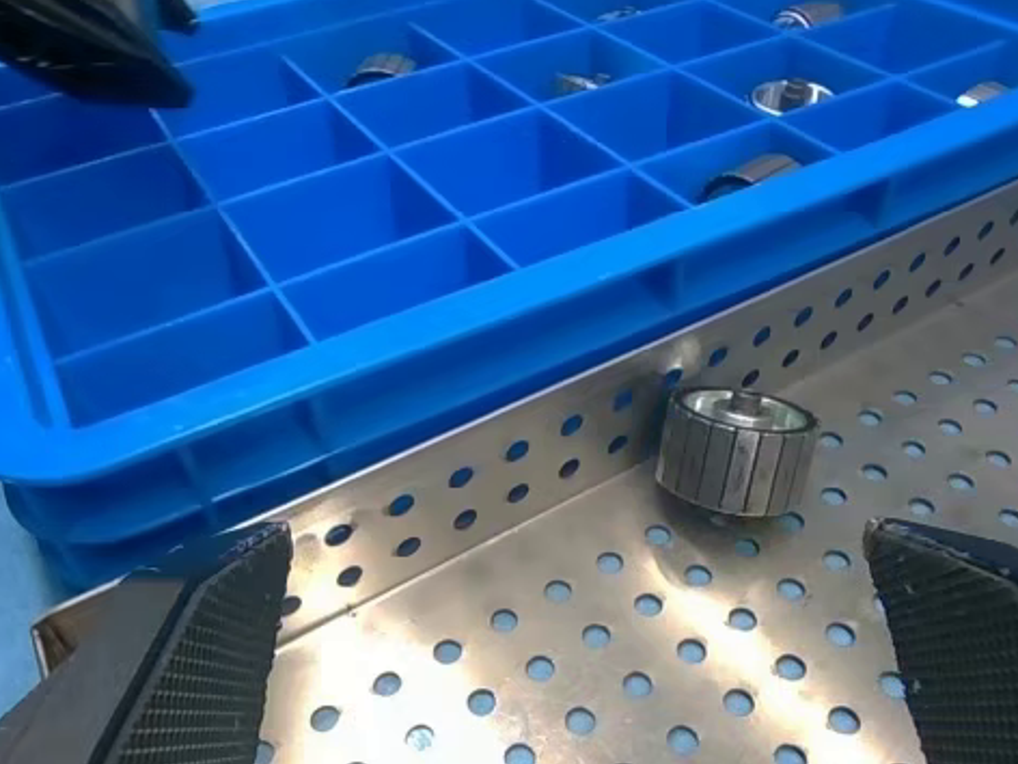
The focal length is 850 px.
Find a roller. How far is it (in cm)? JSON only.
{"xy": [736, 449], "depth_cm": 20.0}
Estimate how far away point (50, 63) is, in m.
0.227
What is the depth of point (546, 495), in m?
0.223
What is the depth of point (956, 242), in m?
0.261
